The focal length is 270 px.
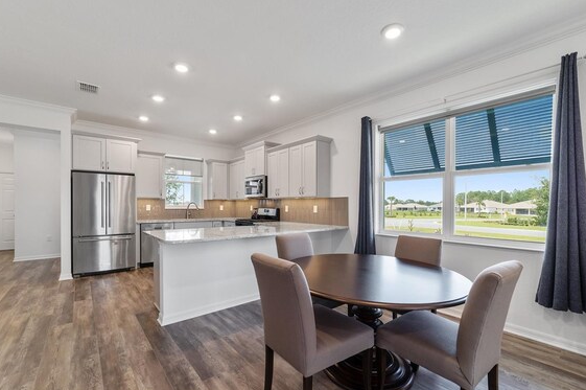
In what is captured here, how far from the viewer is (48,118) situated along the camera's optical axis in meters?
4.10

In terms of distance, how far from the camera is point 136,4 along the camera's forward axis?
6.77 ft

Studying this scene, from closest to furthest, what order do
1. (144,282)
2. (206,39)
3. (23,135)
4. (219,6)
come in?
(219,6)
(206,39)
(144,282)
(23,135)

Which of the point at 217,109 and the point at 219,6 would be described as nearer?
the point at 219,6

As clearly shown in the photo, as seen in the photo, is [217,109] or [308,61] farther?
[217,109]

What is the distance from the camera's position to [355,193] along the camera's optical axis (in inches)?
157

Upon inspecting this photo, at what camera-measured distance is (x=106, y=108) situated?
13.9 ft

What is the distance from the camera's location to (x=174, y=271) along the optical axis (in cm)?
288

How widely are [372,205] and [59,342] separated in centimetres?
362

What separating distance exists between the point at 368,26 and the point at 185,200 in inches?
210

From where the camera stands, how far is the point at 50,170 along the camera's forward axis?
5.77 meters

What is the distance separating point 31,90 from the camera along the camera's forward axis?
356 centimetres

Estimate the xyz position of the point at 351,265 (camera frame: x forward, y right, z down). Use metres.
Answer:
(2.25, 0.49, 0.59)

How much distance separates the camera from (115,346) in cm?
230

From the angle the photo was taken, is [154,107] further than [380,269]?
Yes

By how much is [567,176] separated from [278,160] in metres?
3.70

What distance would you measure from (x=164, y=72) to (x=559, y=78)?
3.81 m

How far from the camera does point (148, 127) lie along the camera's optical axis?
208 inches

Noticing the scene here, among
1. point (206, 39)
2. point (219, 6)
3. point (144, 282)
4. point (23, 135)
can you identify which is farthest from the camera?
point (23, 135)

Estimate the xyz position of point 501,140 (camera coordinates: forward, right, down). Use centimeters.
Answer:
(280, 216, -55)

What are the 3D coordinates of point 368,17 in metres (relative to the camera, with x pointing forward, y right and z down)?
(2.20, 0.60, -1.41)

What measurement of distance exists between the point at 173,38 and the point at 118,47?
592mm

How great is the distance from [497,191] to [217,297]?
130 inches
